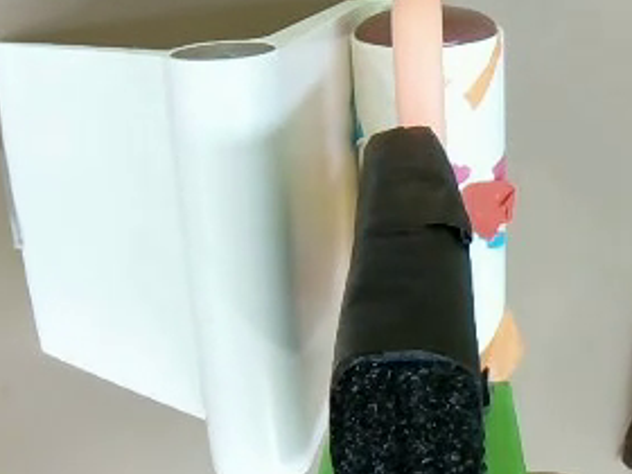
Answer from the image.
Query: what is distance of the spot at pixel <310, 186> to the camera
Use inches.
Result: 7.4 inches
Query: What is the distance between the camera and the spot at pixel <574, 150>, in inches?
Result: 12.2 inches
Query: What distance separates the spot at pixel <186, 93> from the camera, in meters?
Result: 0.163 meters
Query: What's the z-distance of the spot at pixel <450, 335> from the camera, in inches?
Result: 4.2 inches
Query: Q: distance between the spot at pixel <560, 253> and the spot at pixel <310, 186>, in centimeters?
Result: 17.3 centimeters
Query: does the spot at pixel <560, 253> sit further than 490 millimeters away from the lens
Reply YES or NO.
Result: NO
